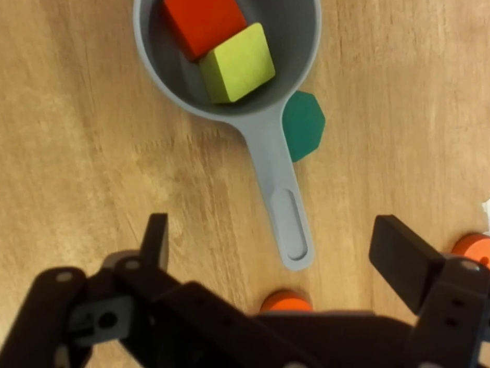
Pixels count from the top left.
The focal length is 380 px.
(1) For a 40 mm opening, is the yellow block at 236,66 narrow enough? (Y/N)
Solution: Y
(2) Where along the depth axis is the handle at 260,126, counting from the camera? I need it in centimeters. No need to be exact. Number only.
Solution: 18
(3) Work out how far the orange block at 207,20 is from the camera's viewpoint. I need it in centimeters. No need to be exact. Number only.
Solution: 19
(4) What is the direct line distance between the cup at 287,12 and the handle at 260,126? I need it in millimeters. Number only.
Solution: 68
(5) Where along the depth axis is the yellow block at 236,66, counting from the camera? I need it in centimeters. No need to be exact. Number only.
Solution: 19
